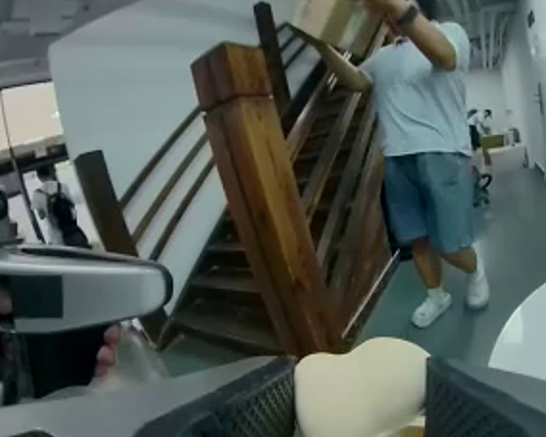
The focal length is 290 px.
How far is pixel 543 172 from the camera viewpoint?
8.624 ft

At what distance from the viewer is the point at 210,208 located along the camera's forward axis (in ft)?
8.00

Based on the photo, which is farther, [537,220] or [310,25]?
[537,220]

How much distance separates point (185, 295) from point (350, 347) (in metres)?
1.29

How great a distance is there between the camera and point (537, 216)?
72.94 inches

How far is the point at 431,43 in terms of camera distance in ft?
2.52

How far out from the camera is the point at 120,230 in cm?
191.3

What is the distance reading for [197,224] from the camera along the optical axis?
2.34m

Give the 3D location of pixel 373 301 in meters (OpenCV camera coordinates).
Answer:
(0.583, 0.502, 1.632)

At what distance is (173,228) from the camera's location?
2.21 metres

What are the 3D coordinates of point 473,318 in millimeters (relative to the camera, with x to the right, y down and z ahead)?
(987, 526, 1196)

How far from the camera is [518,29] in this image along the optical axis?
245.4 centimetres

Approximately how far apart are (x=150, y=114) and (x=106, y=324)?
2329 mm

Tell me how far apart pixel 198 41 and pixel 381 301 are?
2634 mm

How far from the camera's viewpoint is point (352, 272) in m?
1.48

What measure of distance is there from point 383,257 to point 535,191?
227.5 cm

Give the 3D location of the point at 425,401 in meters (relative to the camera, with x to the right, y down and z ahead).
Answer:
(0.056, 0.074, 0.093)

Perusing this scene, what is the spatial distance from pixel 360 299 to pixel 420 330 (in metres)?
0.37

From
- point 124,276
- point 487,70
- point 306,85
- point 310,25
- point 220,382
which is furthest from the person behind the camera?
point 487,70

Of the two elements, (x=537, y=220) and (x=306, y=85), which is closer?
(x=537, y=220)

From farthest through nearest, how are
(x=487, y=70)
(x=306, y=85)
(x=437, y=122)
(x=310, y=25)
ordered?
(x=487, y=70) → (x=306, y=85) → (x=437, y=122) → (x=310, y=25)

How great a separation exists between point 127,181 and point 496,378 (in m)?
2.24

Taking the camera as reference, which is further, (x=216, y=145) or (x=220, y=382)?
(x=216, y=145)
